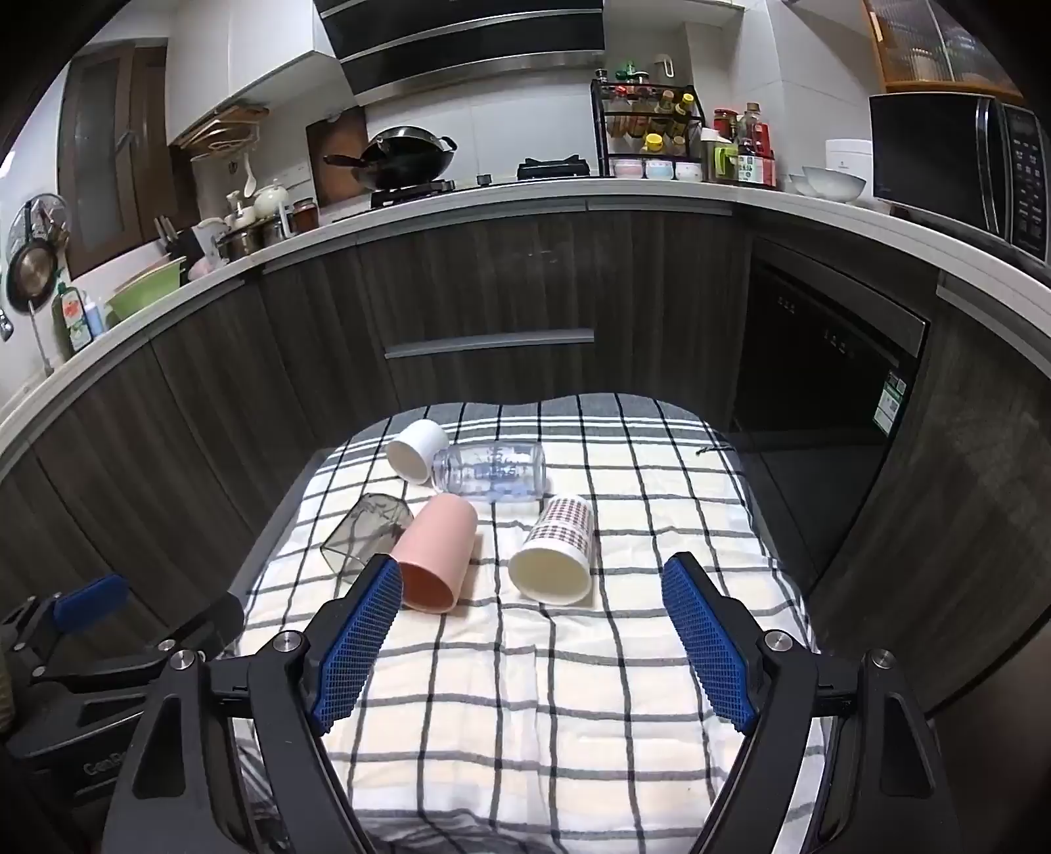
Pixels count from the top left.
Which one is more distant from the lens: the pink cup at pixel column 435, row 546 or the cloth at pixel column 509, row 722? The pink cup
Can you estimate how long the houndstooth paper cup at pixel column 549, row 567 is? I need it in centimeters. No need to be exact. 10 cm
How wide does the pink cup at pixel column 435, row 546 measure? I need it in centimeters. No need to be exact. 7 cm
Before I do anything, I need to know how wide the houndstooth paper cup at pixel column 549, row 567 is. I need it in centimeters. No need to be exact. 6 cm
How far is the houndstooth paper cup at pixel column 549, row 567 away from the pink cup at pixel column 435, row 546? I need it in centimeters. No need to be exact. 10 cm
